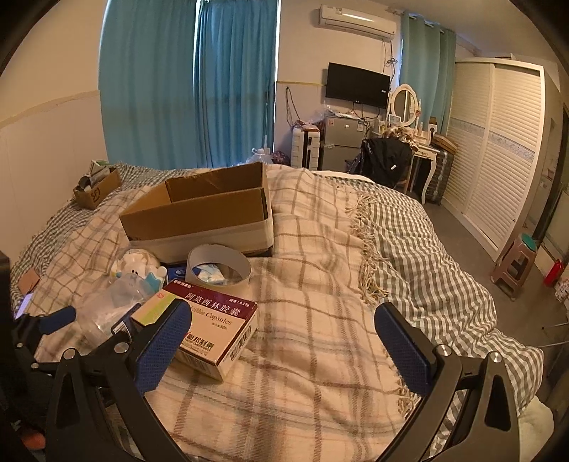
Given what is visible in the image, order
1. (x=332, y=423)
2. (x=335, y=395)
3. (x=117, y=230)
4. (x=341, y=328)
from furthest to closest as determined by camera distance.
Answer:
(x=117, y=230) → (x=341, y=328) → (x=335, y=395) → (x=332, y=423)

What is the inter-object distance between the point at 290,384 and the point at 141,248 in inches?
10.75

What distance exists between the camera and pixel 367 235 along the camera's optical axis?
495mm

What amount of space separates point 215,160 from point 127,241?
2.435 m

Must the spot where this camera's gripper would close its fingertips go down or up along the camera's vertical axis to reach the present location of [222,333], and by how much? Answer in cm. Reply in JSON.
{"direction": "down", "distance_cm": 4.0}

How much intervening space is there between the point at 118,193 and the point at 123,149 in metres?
0.682

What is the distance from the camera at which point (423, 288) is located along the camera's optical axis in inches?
15.00

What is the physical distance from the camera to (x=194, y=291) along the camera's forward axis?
205 millimetres

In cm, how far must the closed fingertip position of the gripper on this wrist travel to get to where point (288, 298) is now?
12.1

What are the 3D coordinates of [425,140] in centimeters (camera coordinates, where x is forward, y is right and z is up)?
(212.6, 176.6, 121.5)

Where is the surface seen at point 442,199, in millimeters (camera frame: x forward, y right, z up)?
(2294, 2079, 501)

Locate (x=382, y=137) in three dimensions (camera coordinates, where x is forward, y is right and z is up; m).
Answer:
(1.462, 0.765, 0.787)

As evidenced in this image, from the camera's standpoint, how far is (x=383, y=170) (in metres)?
1.403

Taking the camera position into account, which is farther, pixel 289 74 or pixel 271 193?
pixel 289 74

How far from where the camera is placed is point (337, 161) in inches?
86.21

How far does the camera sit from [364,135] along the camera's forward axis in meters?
2.066

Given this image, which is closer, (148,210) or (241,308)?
(241,308)

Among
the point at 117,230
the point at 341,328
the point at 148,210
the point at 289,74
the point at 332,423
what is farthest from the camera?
the point at 289,74

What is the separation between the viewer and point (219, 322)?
0.171 metres

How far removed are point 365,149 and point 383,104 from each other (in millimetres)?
1201

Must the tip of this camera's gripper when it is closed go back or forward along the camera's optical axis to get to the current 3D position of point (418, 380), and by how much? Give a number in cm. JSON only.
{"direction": "back", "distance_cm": 7.2}

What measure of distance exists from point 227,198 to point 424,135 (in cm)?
291.2

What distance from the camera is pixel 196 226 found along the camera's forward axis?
27.4 cm

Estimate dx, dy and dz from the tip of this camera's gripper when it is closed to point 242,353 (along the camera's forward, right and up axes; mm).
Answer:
(49, -39, -69)

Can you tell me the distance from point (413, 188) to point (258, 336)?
2.855 m

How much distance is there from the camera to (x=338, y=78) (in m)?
1.911

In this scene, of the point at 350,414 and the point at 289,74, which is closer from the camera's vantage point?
the point at 350,414
